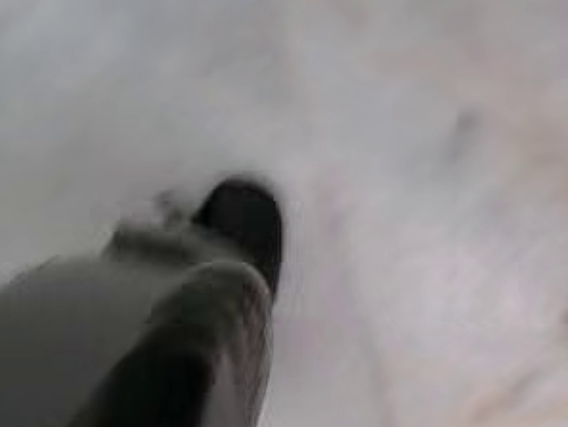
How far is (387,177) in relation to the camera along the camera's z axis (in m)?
0.628

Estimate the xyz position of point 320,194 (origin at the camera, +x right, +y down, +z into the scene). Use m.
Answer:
(0.030, -0.015, 0.631)

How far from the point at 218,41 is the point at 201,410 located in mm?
578

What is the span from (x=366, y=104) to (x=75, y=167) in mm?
238

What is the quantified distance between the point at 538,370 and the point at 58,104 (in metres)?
0.448

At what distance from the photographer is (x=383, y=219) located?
63.1cm

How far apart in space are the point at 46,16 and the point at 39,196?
0.140 meters

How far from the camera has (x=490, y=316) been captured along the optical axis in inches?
24.87

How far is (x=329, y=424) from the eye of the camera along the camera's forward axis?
647 mm

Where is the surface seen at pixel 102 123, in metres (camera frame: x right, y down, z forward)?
(-0.143, -0.071, 0.634)

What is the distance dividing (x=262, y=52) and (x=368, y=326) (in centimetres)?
23.6

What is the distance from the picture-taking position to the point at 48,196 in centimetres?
64.0

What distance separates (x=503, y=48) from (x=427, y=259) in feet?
0.579

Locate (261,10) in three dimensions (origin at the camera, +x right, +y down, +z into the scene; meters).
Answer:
(-0.017, -0.157, 0.621)

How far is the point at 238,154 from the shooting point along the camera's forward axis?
2.072 ft

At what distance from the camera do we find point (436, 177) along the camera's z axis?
62.7 cm

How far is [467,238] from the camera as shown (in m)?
0.629

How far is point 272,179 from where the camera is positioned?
0.632m
